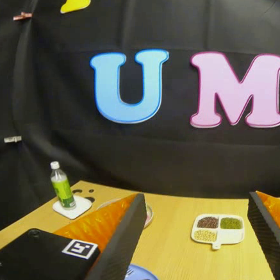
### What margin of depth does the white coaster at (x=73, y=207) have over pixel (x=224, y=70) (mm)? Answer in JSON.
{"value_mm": 114}

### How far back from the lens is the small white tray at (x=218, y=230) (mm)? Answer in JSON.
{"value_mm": 544}

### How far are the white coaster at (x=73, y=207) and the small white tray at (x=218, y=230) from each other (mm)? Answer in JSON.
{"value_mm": 516}

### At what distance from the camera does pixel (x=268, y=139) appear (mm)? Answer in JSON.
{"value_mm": 649}

